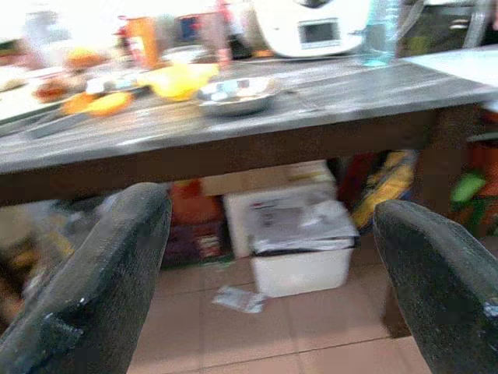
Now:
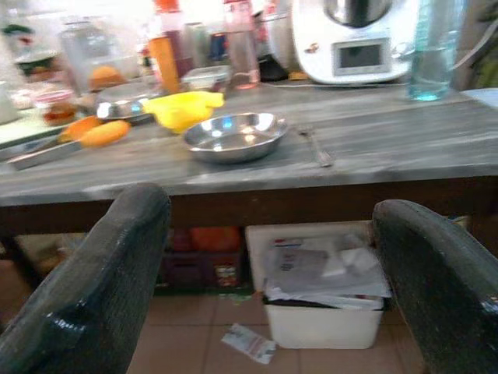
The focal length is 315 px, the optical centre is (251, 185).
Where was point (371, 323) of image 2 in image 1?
[344, 261]
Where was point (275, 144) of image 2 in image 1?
[272, 98]
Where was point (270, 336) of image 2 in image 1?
[257, 290]
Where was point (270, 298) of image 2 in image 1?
[258, 251]
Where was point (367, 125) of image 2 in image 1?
[336, 84]
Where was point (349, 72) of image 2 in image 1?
[311, 46]
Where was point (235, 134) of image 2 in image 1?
[231, 96]
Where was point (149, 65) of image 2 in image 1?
[126, 46]
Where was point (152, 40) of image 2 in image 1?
[132, 20]
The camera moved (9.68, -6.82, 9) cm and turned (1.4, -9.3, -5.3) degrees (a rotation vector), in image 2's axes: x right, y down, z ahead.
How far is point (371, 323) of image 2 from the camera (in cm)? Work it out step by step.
In image 1: (344, 261)
Lens distortion: small
Corrected for the turn = (344, 261) rotated by (-1.4, 9.3, 5.3) degrees = (395, 286)
Disparity in y = 286 - 323 = -37 px
Pixels from centre = 286 - 185 = 101 px
Depth = (focal length × move down - pixels from centre × move ahead) / disparity = (315 × (-6.82) - 101 × 9) / (-37) = (-2148.3 - 909) / (-37) = -3057.3 / (-37) = 82.6 cm
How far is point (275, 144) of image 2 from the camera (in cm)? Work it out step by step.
In image 1: (272, 98)
Lens distortion: small
Corrected for the turn = (272, 98) rotated by (-1.4, 9.3, 5.3) degrees = (332, 109)
Disparity in x = 332 - 275 = 57 px
Pixels from centre = 332 - 251 = 81 px
Depth = (focal length × move right - pixels from centre × move ahead) / disparity = (315 × 9.68 - 81 × 9) / 57 = (3049.2 - 729) / 57 = 2320.2 / 57 = 40.7 cm
